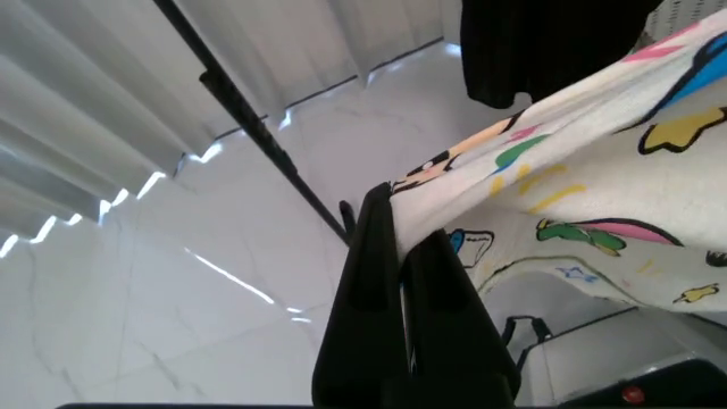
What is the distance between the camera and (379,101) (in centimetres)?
146.9

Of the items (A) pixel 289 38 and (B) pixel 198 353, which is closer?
(B) pixel 198 353

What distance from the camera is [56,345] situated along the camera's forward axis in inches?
52.57

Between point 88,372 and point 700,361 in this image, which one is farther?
point 88,372

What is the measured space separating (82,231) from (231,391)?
109.7cm

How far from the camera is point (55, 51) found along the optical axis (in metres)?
1.12

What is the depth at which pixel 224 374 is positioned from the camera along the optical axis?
109.7 centimetres

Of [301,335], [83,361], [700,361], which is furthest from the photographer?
[83,361]

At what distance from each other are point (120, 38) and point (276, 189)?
0.70m

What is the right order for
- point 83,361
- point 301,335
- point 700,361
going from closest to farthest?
1. point 700,361
2. point 301,335
3. point 83,361

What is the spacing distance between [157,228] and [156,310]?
0.35m

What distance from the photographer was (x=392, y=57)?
153.1 cm

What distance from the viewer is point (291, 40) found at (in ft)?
4.43

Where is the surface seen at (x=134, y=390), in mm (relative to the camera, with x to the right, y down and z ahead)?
(-719, 584, 1155)

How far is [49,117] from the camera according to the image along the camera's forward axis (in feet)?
4.12

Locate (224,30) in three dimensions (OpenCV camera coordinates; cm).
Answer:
(-45.7, -59.3, 122.1)

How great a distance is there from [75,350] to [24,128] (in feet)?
2.61

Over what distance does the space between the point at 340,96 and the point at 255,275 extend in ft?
2.66

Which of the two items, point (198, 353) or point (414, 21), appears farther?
point (414, 21)

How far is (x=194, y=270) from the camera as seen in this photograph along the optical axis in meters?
1.32

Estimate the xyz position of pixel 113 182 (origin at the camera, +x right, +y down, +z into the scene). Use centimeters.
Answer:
(-103.8, -10.3, 152.3)

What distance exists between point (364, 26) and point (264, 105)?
492 mm

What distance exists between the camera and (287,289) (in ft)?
3.87
